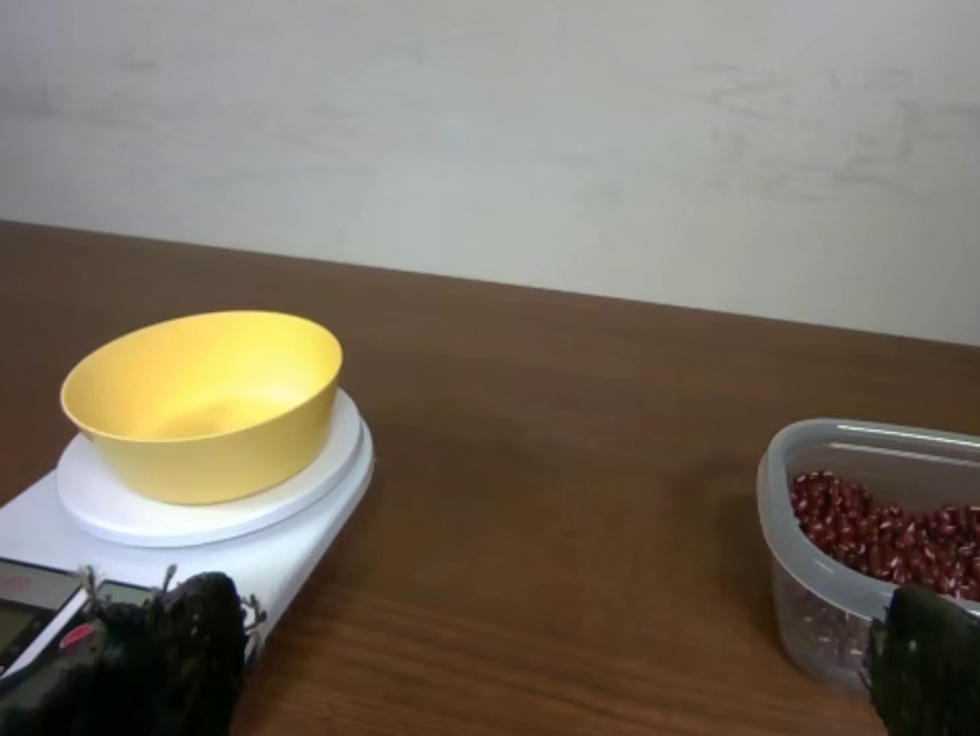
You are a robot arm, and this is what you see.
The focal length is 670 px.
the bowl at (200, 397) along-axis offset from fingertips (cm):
25
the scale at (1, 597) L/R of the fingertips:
left
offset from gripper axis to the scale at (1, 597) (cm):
left by 23 / down by 13
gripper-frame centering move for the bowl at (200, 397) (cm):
left by 20 / down by 9
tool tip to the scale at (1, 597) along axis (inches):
5
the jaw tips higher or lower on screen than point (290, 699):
higher
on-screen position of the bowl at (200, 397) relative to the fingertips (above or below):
above
